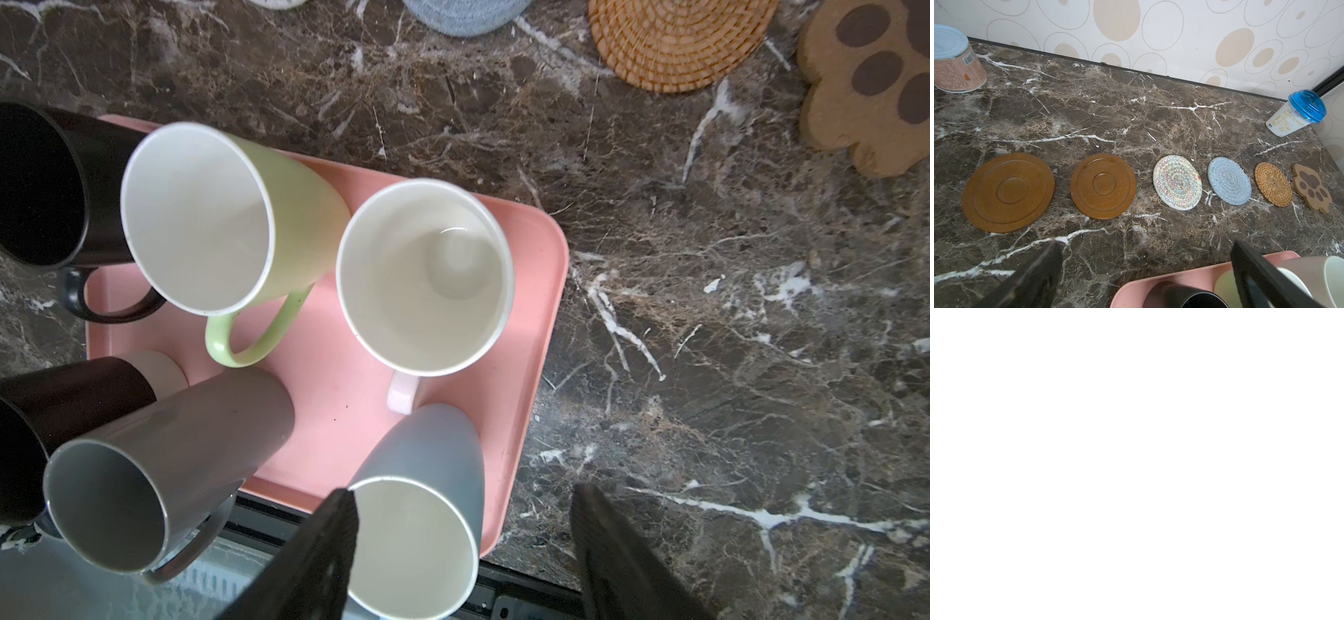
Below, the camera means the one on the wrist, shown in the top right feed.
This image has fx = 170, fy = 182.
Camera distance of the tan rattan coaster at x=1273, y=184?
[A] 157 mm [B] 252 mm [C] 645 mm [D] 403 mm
D
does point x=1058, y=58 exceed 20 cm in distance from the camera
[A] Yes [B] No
A
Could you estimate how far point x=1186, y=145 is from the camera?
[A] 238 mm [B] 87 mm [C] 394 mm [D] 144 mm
C
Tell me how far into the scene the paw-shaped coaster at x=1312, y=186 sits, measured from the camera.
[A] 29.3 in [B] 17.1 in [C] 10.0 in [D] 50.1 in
B
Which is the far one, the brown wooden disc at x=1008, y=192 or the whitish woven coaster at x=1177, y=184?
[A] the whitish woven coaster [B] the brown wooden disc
A
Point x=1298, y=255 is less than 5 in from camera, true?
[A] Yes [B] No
B
